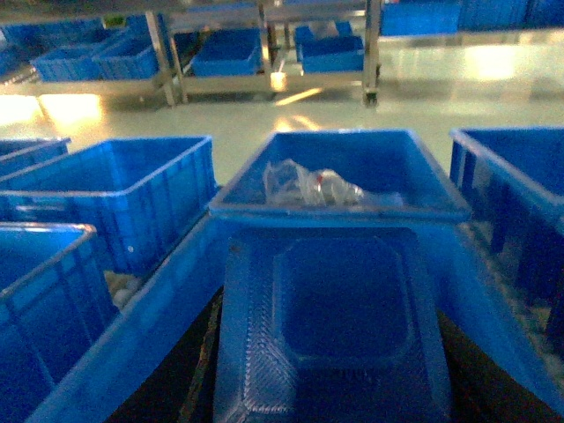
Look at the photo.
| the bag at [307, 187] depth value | 0.679 m. |
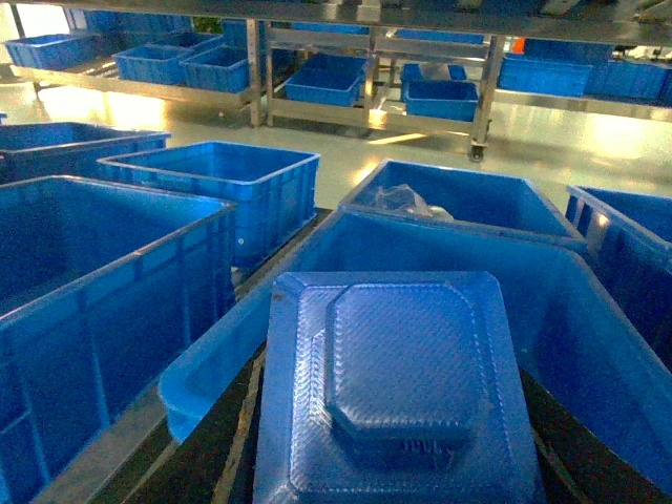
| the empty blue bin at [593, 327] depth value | 0.417 m. |
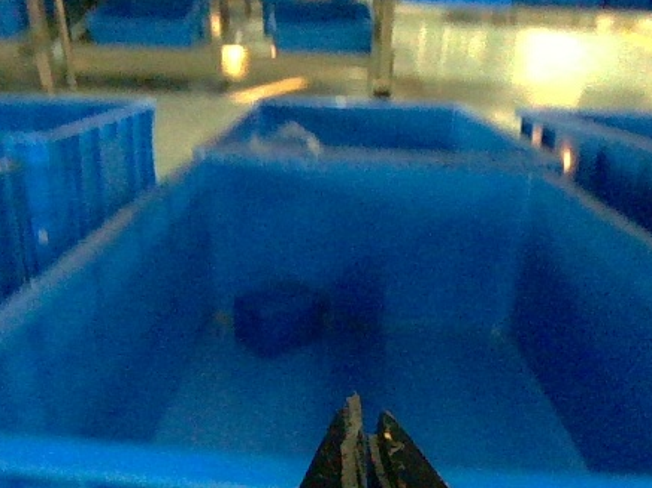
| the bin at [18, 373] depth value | 0.226 m. |
